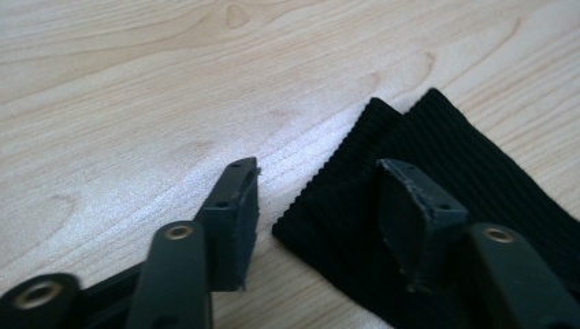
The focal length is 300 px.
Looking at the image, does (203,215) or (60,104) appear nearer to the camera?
(203,215)

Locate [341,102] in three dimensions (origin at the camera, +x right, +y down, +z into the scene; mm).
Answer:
(23, -28, 132)

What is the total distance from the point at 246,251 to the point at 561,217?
10.7 centimetres

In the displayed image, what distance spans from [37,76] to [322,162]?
0.122m

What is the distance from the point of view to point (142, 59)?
129mm

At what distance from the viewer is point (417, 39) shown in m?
0.151

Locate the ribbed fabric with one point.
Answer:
(438, 170)

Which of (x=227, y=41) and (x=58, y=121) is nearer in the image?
(x=58, y=121)

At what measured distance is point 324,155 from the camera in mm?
120

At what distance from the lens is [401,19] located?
155mm

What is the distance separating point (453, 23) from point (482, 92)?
44 millimetres

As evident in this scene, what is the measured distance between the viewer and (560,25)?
16.5 centimetres

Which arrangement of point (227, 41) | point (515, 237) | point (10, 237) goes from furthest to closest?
1. point (227, 41)
2. point (10, 237)
3. point (515, 237)

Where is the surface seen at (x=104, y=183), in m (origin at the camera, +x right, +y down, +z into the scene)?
(-0.068, 0.007, 0.108)

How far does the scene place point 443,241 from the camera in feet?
0.221

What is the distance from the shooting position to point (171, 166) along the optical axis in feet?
0.370

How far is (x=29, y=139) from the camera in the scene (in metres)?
0.111
